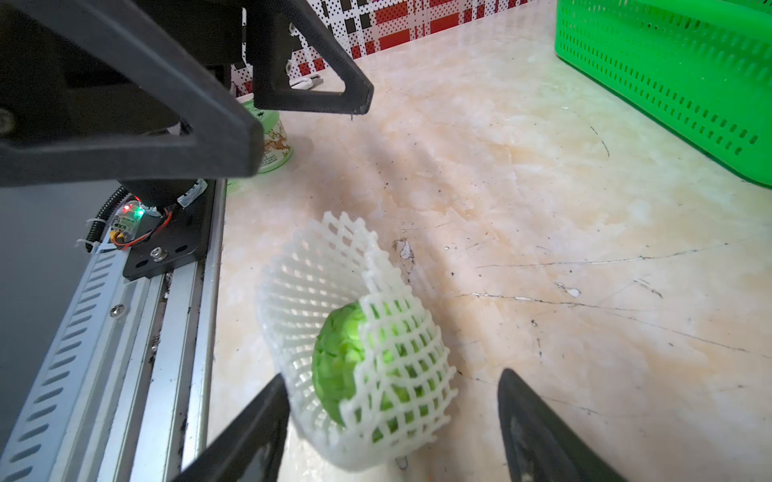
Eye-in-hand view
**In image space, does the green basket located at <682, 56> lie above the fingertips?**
Yes.

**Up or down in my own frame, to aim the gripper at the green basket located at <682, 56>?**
Up.

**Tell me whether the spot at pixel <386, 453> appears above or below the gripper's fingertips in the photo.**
Below.

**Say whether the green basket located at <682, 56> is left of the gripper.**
No.

